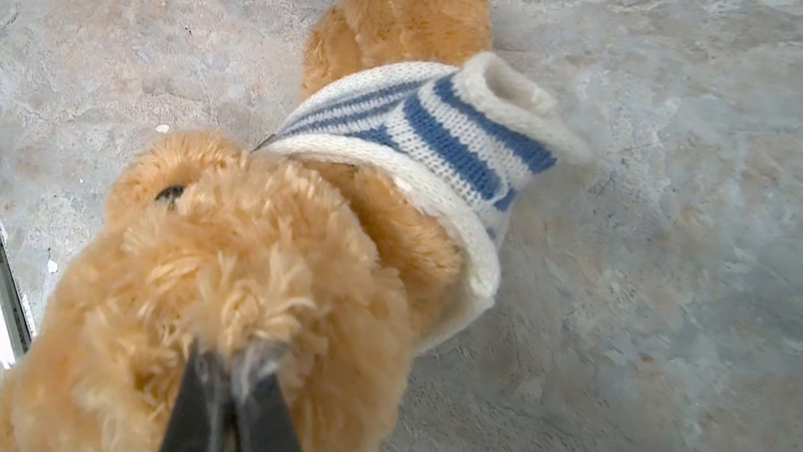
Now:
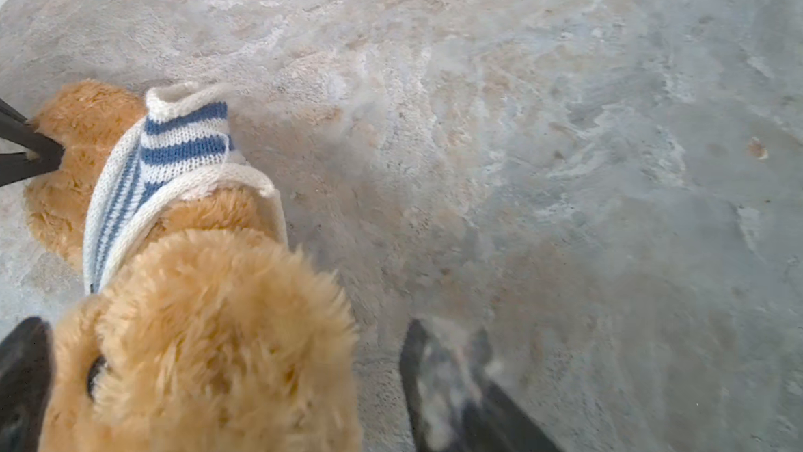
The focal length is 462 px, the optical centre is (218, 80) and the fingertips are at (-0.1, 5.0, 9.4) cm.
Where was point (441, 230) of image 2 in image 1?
[650, 310]
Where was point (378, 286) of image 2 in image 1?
[554, 339]
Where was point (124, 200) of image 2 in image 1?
[353, 111]
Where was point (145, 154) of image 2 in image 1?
[412, 103]
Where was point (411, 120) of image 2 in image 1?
[636, 173]
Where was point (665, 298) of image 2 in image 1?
out of view
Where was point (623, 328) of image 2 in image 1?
out of view
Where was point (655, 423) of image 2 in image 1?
out of view
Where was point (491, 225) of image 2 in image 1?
[718, 331]
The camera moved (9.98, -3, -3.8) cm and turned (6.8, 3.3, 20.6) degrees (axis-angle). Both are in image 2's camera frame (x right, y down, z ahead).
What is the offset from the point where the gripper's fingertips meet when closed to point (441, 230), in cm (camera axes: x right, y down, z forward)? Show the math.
Match in image 1: (650, 310)
Lens distortion: small
Corrected for the turn = (650, 310) rotated by (-6.8, -3.3, -20.6) degrees = (682, 201)
Parallax in x = 682 - 441 = 241 px
Pixels from centre = 682 - 218 = 464 px
Depth = (focal length × move right - pixels from centre × move ahead) / parallax = (462 × 9.98 - 464 × (-3.8)) / 241 = (4610.76 - (-1763.2)) / 241 = 6373.96 / 241 = 26.4 cm
Right of the camera ≈ 12.8 cm
Down from the camera ≈ 8.0 cm
From the fingertips = (right, down, depth) - fingertips = (12.8, 8.0, 26.4) - (-0.1, 5.0, 9.4) = (12.9, 3.0, 17.0) cm
Would the fingertips close on that exact spot? no
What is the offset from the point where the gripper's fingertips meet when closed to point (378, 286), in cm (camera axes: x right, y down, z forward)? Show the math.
Match in image 1: (554, 339)
Lens distortion: small
Corrected for the turn = (554, 339) rotated by (-6.8, -3.3, -20.6) degrees = (612, 264)
Parallax in x = 612 - 378 = 234 px
Pixels from centre = 612 - 218 = 394 px
Depth = (focal length × move right - pixels from centre × move ahead) / parallax = (462 × 9.98 - 394 × (-3.8)) / 234 = (4610.76 - (-1497.2)) / 234 = 6107.96 / 234 = 26.1 cm
Right of the camera ≈ 9.1 cm
Down from the camera ≈ 10.9 cm
From the fingertips = (right, down, depth) - fingertips = (9.1, 10.9, 26.1) - (-0.1, 5.0, 9.4) = (9.2, 5.9, 16.7) cm
Would the fingertips close on that exact spot? no
